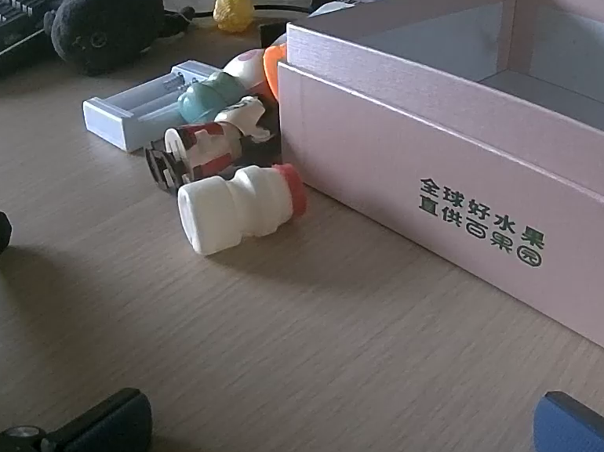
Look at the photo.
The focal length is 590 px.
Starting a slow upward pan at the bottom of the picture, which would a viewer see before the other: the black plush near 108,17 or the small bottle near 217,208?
the small bottle
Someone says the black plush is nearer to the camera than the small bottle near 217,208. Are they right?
no
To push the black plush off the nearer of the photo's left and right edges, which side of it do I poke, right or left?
right
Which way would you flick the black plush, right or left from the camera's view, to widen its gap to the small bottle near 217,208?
left
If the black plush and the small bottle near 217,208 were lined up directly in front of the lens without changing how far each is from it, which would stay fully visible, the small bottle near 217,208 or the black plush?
the small bottle
